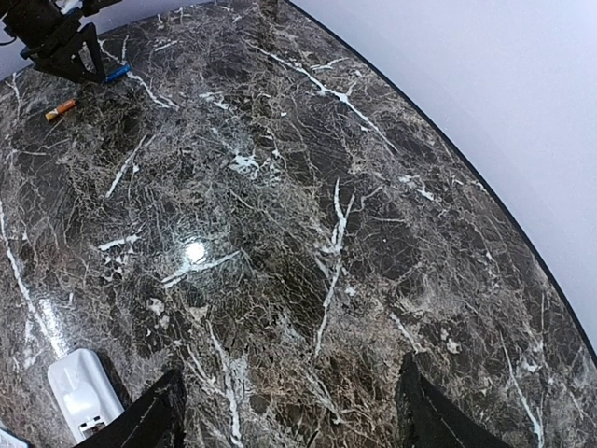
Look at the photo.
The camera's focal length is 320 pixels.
[INFO] the blue battery near (123, 70) horizontal side vs hand: left
[INFO] the orange battery near (71, 103) above/below tool axis (wrist cam) (meters; use signs: + is down): -0.09
[INFO] the orange battery near (71, 103) ahead of fingertips along the tool axis (meters): 0.30
[INFO] the orange battery near (71, 103) left-right relation to gripper: left
[INFO] EE vertical move in image to aim at the blue battery near (123, 70): up
